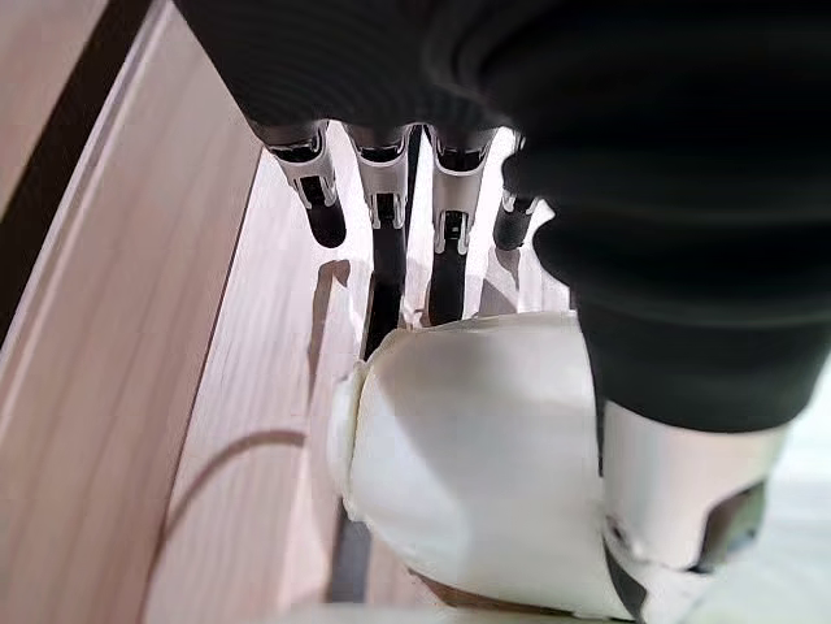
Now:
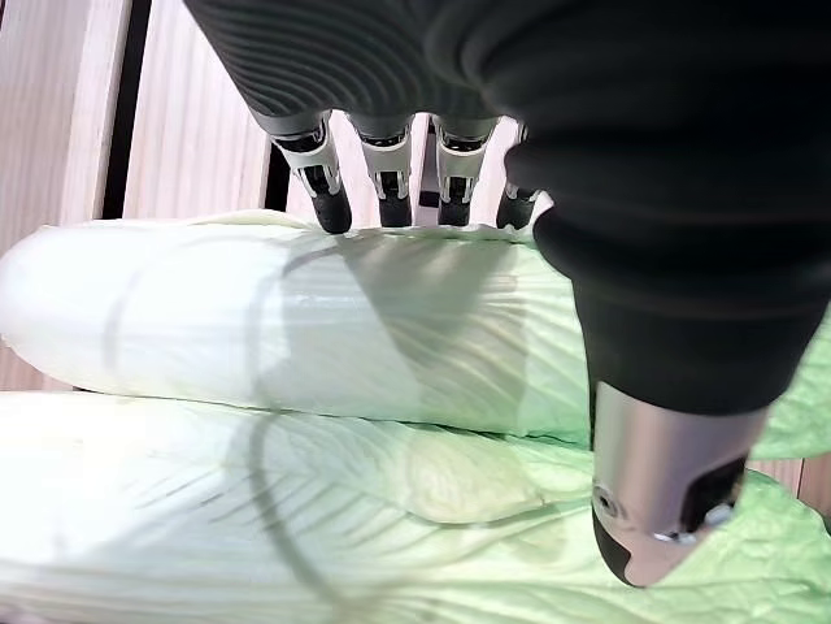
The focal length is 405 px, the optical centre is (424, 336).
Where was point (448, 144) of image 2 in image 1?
moved
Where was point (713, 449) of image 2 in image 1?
on the gripper
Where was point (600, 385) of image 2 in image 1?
on the gripper
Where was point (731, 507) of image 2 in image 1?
on the gripper
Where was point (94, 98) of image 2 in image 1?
[292, 227]
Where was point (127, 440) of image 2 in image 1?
out of view
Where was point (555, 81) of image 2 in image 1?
on the gripper
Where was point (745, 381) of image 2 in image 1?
on the gripper
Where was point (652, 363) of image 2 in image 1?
on the gripper
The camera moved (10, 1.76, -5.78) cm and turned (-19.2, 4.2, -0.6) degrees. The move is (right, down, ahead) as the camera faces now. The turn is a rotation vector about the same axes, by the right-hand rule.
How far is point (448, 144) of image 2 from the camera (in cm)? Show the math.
Same point in image 1: it moved, so can't triangulate
Depth by eye ≈ 13.5 cm
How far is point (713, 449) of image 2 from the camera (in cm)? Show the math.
Same point in image 1: it moves with the camera, so can't triangulate
Depth by eye ≈ 6.9 cm
